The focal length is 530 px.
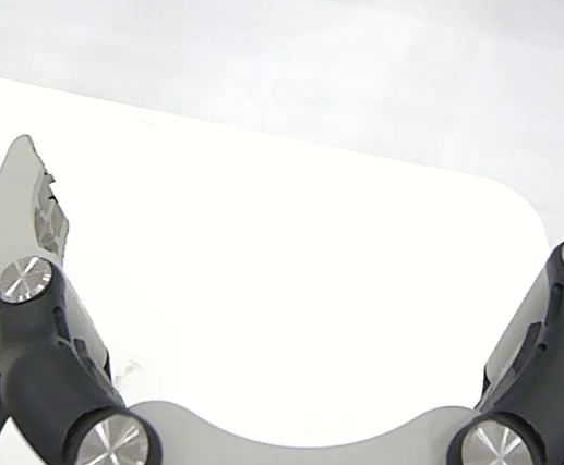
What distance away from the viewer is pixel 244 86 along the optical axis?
1540mm

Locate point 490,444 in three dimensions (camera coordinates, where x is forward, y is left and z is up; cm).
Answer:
(6.3, -2.3, -2.4)

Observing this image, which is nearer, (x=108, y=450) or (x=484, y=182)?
(x=108, y=450)

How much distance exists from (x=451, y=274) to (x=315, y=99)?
120.7cm

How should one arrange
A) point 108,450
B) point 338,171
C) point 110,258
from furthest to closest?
point 338,171
point 110,258
point 108,450

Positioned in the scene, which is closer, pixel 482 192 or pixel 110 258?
pixel 110 258

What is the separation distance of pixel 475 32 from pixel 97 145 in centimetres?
175.1

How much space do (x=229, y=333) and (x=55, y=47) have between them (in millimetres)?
1477

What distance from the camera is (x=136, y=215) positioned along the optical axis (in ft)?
1.38

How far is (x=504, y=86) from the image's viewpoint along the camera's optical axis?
1680 millimetres

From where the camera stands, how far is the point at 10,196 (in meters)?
0.11

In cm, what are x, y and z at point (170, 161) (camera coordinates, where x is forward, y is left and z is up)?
(45.4, 9.8, 5.7)

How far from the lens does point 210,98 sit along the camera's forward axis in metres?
1.49

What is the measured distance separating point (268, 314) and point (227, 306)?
2.8cm

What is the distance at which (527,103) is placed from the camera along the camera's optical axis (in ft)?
5.38

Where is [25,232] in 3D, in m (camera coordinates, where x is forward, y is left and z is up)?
(0.105, 0.048, 0.000)

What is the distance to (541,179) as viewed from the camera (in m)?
1.47

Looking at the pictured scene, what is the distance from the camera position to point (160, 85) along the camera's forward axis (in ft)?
4.92

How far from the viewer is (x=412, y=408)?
354 millimetres

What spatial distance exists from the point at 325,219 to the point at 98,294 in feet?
0.55

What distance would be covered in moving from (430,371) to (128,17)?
1.62 meters

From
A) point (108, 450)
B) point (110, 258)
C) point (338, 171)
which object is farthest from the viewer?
point (338, 171)

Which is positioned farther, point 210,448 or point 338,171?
point 338,171
